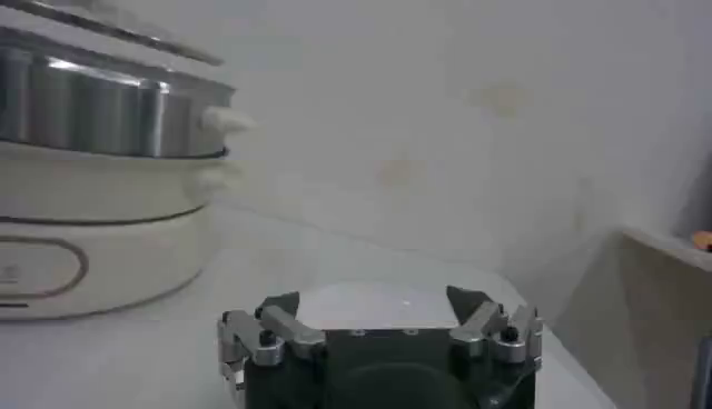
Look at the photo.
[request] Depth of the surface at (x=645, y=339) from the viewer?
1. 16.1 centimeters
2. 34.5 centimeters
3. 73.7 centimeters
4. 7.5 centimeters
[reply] 3. 73.7 centimeters
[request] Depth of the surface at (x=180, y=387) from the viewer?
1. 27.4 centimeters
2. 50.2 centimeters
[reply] 1. 27.4 centimeters
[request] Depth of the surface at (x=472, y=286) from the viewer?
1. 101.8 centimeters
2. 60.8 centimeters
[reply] 2. 60.8 centimeters
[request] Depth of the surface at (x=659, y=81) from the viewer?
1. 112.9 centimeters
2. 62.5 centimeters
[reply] 2. 62.5 centimeters
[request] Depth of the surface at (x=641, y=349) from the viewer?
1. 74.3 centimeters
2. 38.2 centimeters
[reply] 1. 74.3 centimeters
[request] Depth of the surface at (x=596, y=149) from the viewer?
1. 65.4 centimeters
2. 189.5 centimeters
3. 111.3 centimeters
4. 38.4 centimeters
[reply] 1. 65.4 centimeters
